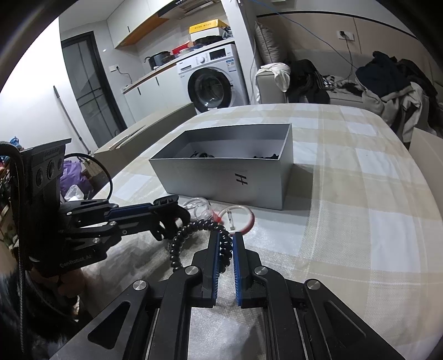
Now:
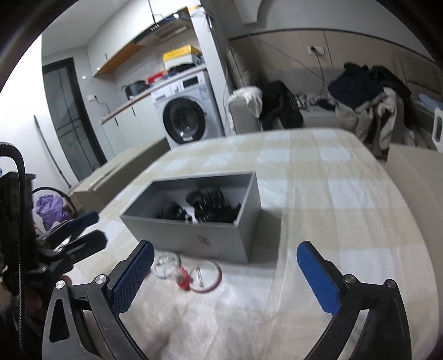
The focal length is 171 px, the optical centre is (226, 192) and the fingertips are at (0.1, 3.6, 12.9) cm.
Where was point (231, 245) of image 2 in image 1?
[269, 184]
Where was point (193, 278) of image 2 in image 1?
[223, 221]
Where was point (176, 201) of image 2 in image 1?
[207, 152]
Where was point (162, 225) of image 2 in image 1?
[196, 165]
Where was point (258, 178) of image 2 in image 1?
[292, 133]
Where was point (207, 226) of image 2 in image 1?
[247, 160]
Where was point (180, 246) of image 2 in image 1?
[212, 190]
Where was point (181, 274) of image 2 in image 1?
[211, 216]
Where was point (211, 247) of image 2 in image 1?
[247, 187]
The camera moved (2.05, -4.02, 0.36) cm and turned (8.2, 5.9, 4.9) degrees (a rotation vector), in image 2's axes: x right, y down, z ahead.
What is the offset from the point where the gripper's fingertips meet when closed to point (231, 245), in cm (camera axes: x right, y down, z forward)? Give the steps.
In image 1: (269, 184)
Lens distortion: too large to triangulate
Estimated depth: about 16.8 cm
Right of the camera: about 0.5 cm
Down from the camera: about 5.4 cm
Offset = (right, down, depth) - fingertips = (0.5, 5.4, 16.8) - (0.1, 3.6, 12.9) = (0.4, 1.8, 3.9) cm
Between the fingers? no
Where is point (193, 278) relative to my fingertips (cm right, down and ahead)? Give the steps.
In image 1: (223, 221)
Lens distortion: too large to triangulate
Estimated depth: about 18.0 cm
Right of the camera: about -3.9 cm
Down from the camera: about 10.1 cm
Offset = (right, down, depth) - fingertips = (-3.9, 10.1, 18.0) - (0.1, 3.6, 12.9) = (-4.0, 6.5, 5.1) cm
Between the fingers? no
